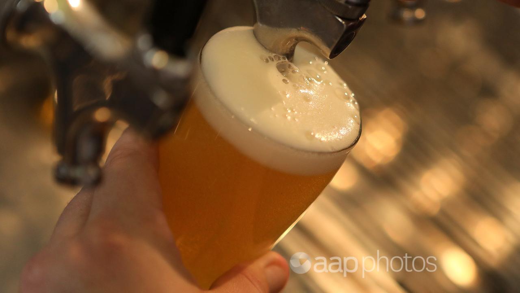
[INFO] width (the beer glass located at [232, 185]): 8.5 centimetres
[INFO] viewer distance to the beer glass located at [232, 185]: 39.5 centimetres
